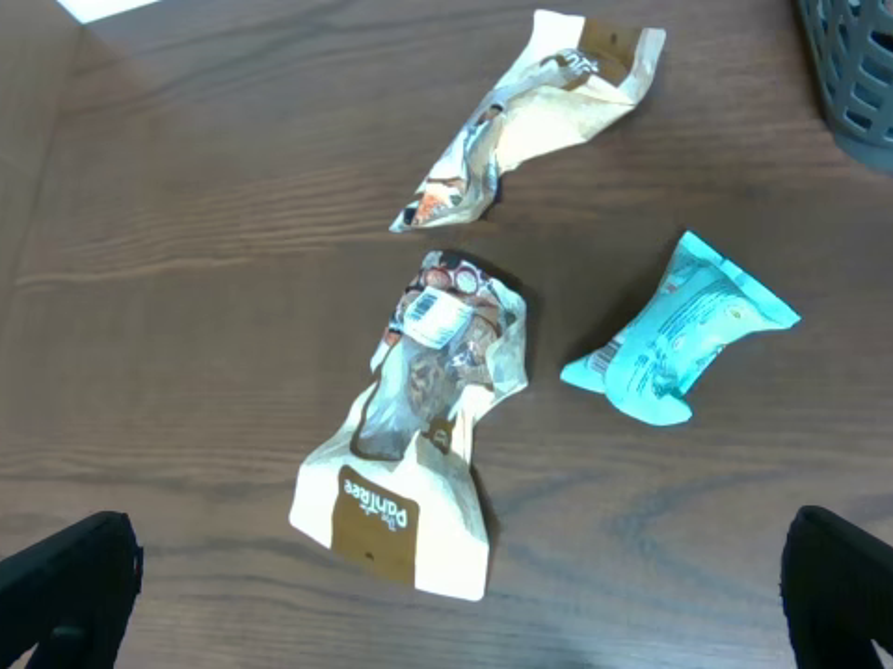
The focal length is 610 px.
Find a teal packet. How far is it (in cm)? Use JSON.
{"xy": [709, 305], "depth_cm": 34.8}
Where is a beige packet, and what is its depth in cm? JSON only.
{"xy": [387, 502], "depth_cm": 37.7}
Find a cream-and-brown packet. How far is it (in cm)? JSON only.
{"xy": [573, 84], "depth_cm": 40.9}
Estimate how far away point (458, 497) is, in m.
0.371
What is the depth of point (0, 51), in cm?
63.8
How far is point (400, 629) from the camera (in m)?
0.394
